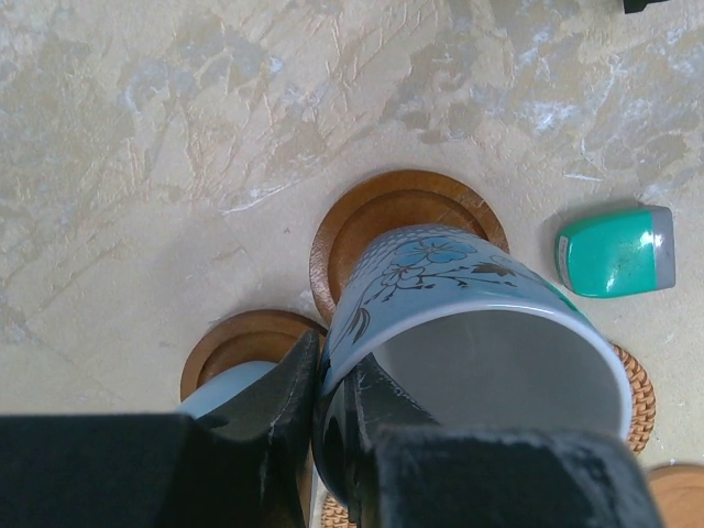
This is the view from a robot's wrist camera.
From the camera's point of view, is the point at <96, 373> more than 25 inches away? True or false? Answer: False
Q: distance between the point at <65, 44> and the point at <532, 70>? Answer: Roughly 9.7 inches
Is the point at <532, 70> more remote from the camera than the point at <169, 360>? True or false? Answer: False
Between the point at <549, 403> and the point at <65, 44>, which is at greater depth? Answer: The point at <65, 44>
